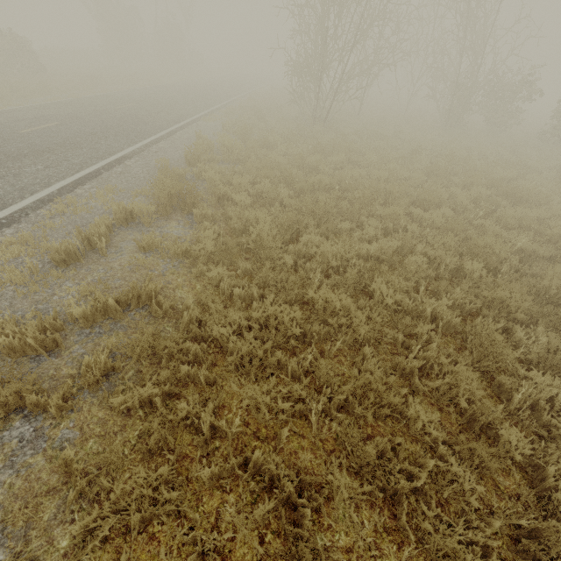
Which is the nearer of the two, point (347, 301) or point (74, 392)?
point (74, 392)

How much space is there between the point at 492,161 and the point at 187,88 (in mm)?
22216

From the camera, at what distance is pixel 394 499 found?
8.87ft

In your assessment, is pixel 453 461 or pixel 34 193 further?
pixel 34 193

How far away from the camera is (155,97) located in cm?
1752

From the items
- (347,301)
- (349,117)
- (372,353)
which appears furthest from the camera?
(349,117)

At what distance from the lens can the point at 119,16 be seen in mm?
30797

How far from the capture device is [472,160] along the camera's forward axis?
1189 centimetres

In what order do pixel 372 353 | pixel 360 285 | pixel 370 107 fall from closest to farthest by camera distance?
pixel 372 353, pixel 360 285, pixel 370 107

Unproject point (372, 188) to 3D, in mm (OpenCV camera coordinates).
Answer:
(2684, -2710, 8219)

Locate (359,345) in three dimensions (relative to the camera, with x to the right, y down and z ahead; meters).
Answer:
(1.17, 0.96, 4.12)

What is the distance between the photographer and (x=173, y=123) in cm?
1294

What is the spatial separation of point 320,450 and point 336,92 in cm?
1629

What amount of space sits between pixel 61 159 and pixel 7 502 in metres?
8.66

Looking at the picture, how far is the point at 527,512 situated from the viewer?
2486mm

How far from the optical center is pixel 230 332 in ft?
11.7

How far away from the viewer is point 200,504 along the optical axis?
255 cm

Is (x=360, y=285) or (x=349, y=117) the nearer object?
(x=360, y=285)

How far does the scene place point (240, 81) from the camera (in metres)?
32.3

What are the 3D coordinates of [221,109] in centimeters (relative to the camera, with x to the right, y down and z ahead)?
(-378, -1096, 1794)

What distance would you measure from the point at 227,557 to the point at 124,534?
2.89 feet

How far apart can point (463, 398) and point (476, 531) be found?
114 cm

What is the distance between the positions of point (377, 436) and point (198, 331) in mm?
2526
